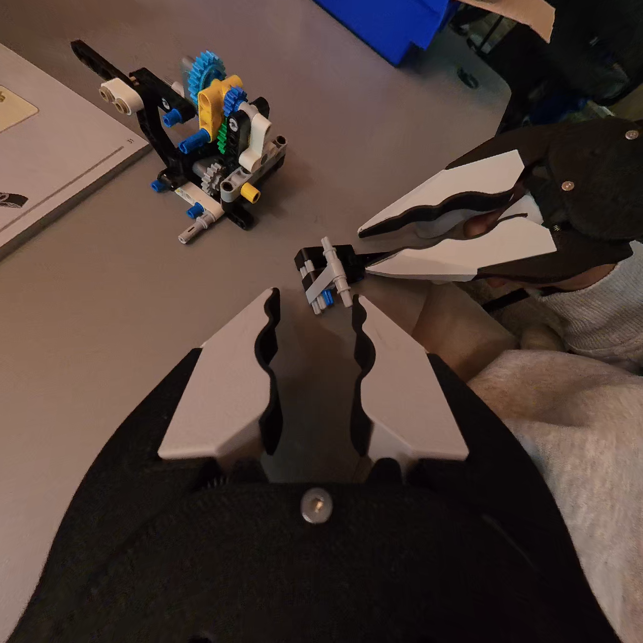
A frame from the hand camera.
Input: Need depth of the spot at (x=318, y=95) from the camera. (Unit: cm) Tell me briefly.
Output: Approximately 23.5 cm.
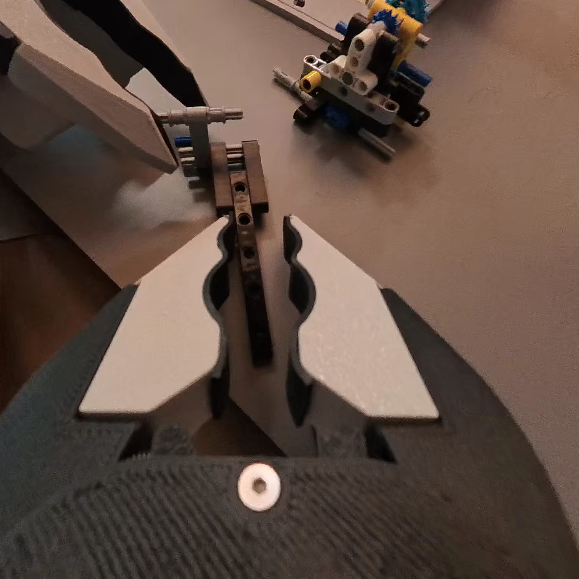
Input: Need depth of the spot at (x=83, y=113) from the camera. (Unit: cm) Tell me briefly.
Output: Approximately 11.1 cm.
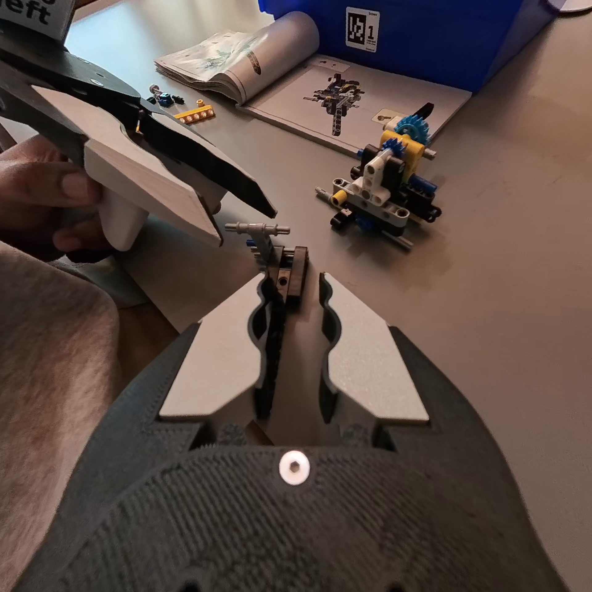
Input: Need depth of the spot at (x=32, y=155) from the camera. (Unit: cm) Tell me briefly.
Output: Approximately 15.1 cm.
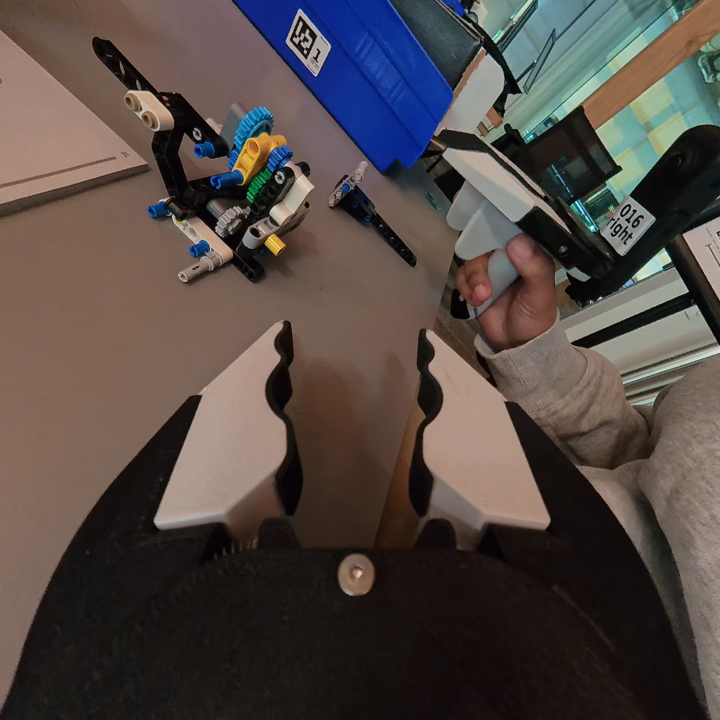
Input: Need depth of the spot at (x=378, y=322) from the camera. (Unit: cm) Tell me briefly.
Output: Approximately 24.0 cm.
